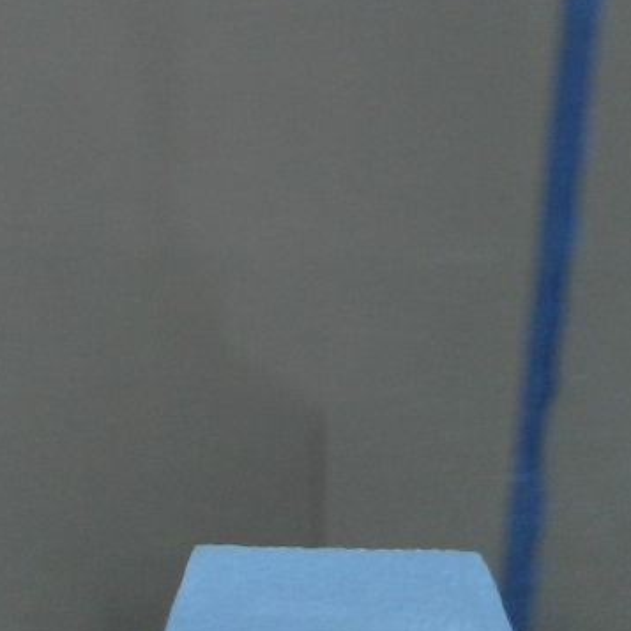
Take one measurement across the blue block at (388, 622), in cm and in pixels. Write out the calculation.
Physical size: about 5.3 cm
Edge pixels: (170, 622), (506, 622)
Apparent size = 506 - 170 = 336 px
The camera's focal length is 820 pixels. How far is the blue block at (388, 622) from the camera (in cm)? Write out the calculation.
Depth = focal length * physical size / apparent size = 820 * 5.3 / 336 = 12.9 cm
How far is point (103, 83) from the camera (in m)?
0.19
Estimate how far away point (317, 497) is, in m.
0.20
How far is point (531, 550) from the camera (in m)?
0.20
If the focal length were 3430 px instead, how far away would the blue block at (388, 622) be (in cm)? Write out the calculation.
Depth = focal length * physical size / apparent size = 3430 * 5.3 / 336 = 54.1 cm
